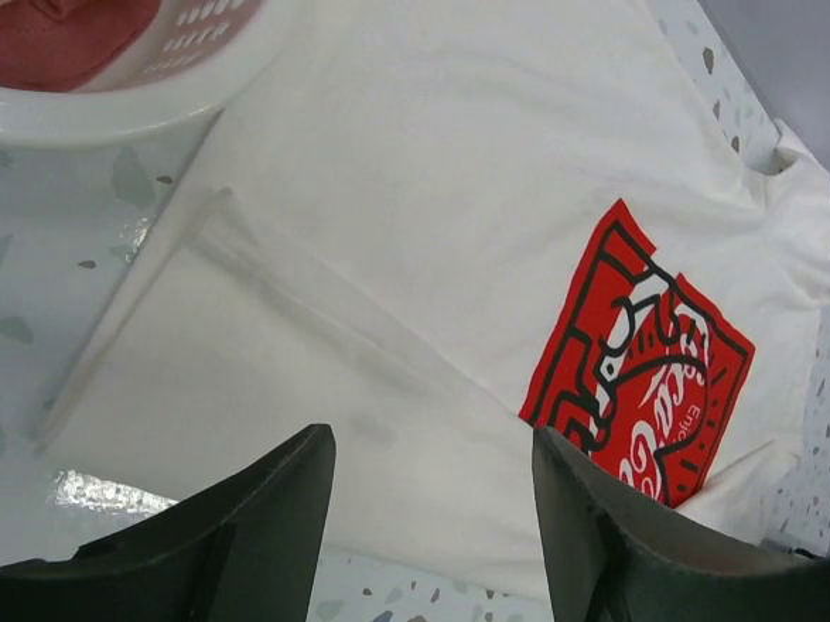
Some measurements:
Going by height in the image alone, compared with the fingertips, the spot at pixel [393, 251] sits higher.
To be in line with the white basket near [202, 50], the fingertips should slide 62 millimeters left.
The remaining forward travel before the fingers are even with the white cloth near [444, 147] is 183 millimeters.
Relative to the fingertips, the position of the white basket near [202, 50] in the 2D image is higher.
